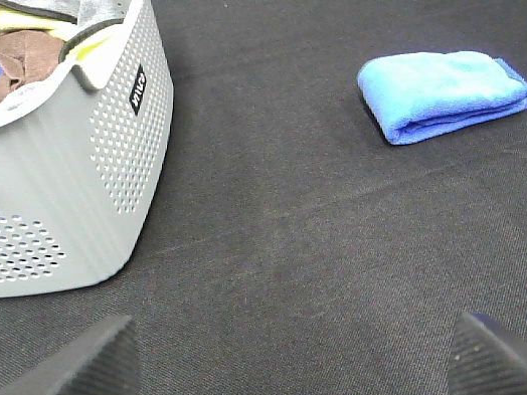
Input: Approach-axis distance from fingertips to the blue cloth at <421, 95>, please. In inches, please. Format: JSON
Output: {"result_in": 16.4}
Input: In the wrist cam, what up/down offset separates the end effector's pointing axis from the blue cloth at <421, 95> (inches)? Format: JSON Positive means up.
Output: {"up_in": 0.4}
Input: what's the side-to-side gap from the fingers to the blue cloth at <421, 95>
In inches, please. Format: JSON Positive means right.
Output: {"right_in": 5.4}
